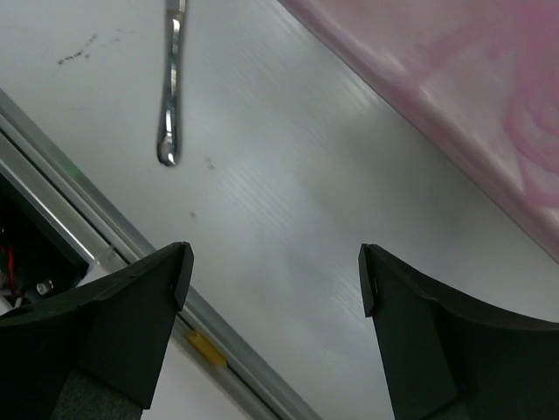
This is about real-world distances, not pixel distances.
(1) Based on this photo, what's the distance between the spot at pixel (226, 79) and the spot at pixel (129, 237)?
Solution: 145 mm
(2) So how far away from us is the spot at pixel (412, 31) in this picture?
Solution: 175 mm
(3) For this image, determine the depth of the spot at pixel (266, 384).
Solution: 269 mm
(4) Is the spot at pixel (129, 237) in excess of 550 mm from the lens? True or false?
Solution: False
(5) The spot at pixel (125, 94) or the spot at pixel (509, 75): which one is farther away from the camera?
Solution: The spot at pixel (125, 94)
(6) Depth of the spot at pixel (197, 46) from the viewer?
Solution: 216 mm
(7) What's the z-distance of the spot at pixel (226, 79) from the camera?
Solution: 216 mm
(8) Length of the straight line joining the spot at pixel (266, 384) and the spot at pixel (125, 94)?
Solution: 240 mm
